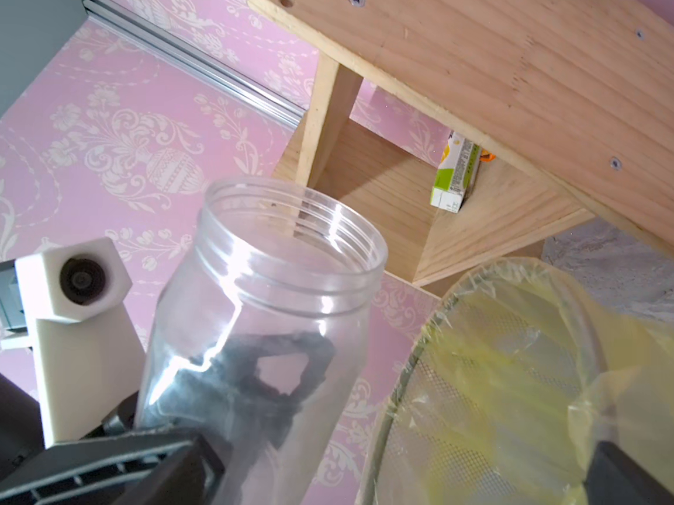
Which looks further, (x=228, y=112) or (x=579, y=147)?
(x=228, y=112)

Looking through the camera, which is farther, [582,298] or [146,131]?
[146,131]

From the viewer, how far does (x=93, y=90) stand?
2.580 feet

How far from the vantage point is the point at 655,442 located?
0.413ft

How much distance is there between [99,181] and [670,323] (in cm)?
87.8

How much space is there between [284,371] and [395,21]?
0.228 meters

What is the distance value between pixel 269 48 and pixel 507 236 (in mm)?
552

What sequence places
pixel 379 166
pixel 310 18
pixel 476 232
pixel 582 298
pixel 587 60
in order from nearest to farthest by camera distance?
pixel 582 298, pixel 310 18, pixel 587 60, pixel 476 232, pixel 379 166

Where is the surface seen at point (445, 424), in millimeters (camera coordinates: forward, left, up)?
(330, -94, -137)

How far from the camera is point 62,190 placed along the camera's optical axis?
2.425ft

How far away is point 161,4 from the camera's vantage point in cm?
75.0

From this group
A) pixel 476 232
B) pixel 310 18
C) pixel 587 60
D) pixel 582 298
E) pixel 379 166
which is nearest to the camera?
pixel 582 298

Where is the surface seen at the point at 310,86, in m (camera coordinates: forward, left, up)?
(0.761, 0.046, 0.298)

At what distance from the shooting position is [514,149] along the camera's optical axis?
0.253 m

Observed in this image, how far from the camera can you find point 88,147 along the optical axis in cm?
76.2

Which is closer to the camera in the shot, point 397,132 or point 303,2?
point 303,2

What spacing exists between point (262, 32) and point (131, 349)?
624 mm

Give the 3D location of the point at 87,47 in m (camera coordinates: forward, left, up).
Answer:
(0.802, 0.462, 0.361)

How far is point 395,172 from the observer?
0.662m

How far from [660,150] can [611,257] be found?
27.4cm

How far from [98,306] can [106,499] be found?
0.077m

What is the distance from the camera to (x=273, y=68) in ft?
2.494

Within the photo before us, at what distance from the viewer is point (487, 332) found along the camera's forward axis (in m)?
0.294
